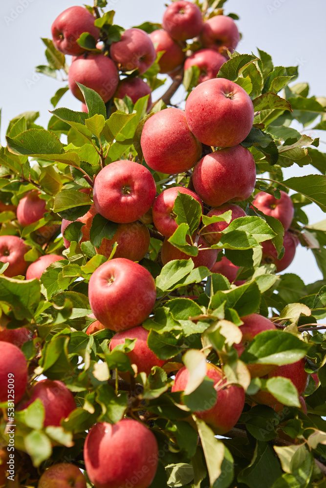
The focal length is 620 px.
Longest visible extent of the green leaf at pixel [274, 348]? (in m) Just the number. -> 0.070
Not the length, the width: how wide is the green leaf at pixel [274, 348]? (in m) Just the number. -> 0.036
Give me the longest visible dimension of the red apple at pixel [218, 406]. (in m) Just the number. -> 0.080
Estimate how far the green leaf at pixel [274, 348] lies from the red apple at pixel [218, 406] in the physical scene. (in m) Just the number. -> 0.085
